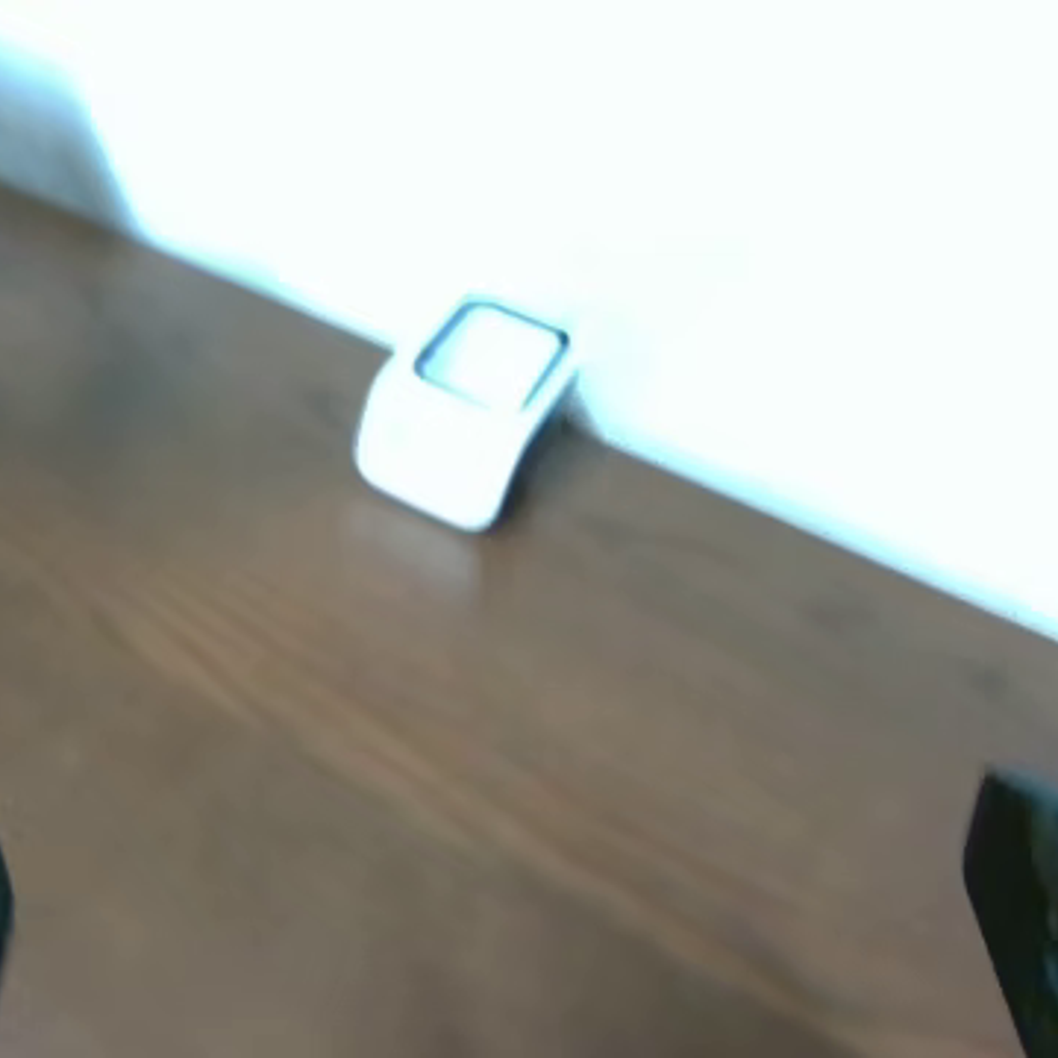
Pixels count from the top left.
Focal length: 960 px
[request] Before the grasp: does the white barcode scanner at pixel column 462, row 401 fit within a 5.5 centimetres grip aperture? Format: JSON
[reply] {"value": false}
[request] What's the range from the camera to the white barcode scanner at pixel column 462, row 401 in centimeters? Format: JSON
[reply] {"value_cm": 51}
